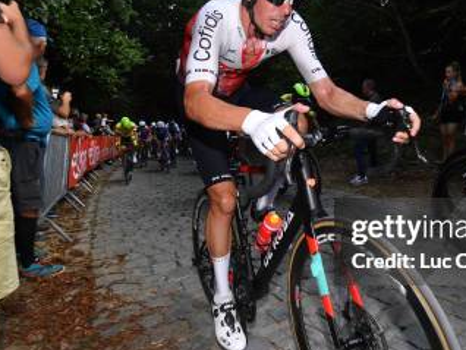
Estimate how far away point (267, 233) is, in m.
2.504
